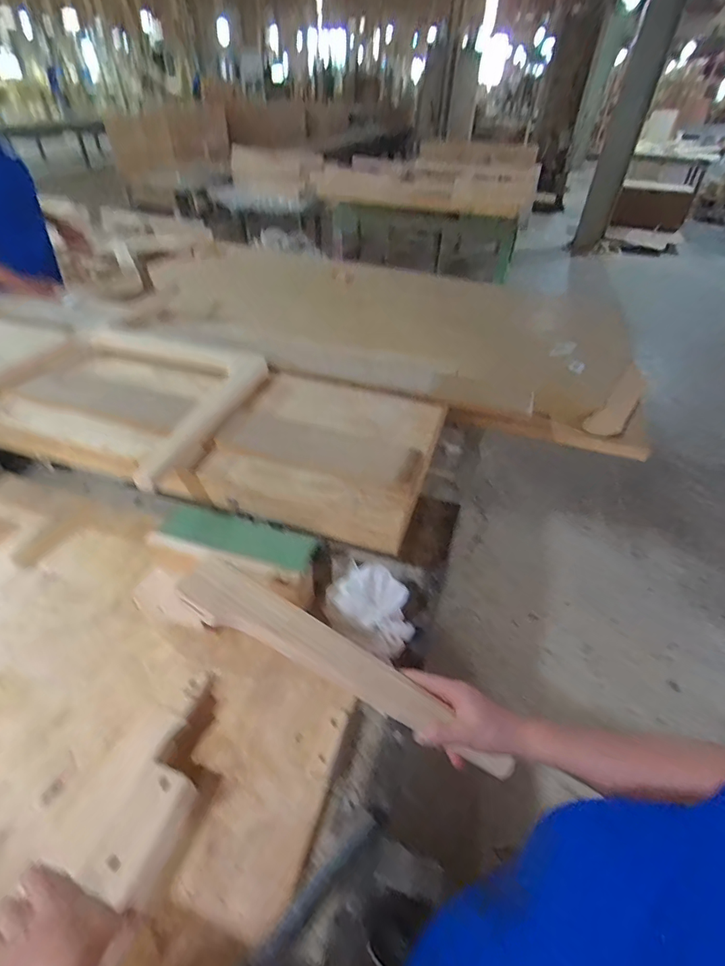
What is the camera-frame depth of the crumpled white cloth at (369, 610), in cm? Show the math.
Edge pixels: (379, 562), (379, 658)
True span across the view ~ 15.3 cm
Span in the image = 658 - 562 = 96 px
Focal length ~ 460 px
Distance = focal length * true span / span in the image = 460 * 15.3 / 96 = 73.3 cm
